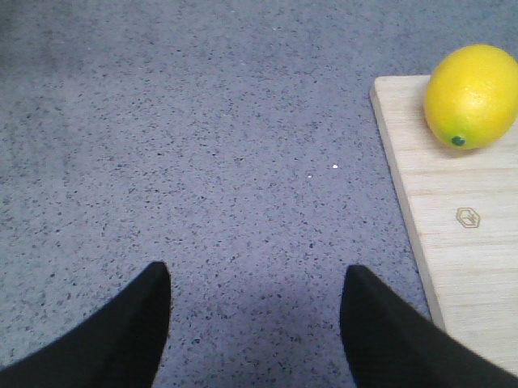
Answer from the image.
Prompt: Do we move right or left to line up with the lemon at [472, 89]? Reply in plain English.
Response: Looks like right.

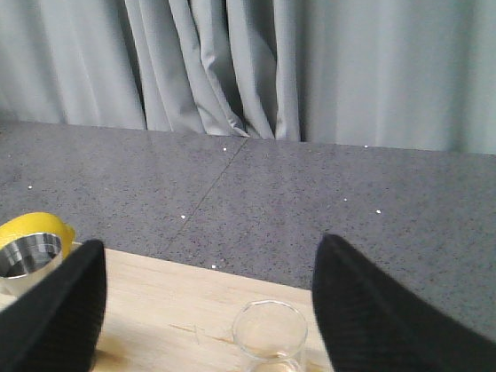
Prompt: Do we move right or left to line up with the lemon at [31, 223]? Reply in plain English.
Response: Looks like left.

